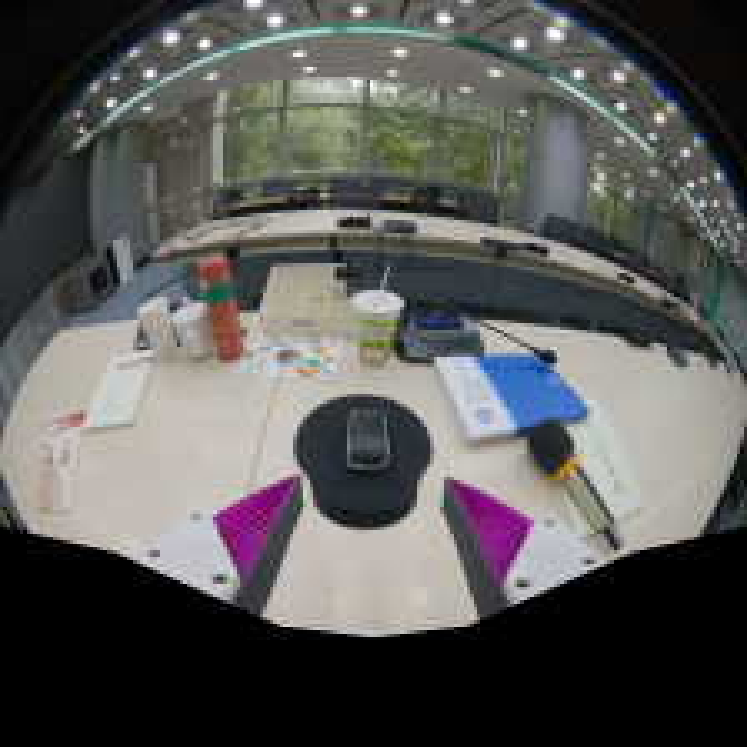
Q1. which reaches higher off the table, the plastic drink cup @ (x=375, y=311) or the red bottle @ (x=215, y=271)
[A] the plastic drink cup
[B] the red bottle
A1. B

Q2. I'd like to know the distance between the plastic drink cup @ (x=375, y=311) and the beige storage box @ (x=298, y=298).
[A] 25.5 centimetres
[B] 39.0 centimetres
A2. A

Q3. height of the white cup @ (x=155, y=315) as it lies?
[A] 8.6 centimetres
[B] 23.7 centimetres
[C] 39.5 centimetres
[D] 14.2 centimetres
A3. D

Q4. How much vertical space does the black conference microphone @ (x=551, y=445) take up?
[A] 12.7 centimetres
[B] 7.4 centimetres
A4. B

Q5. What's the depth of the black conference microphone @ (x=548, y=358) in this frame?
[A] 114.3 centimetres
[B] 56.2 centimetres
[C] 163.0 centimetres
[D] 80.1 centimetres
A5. B

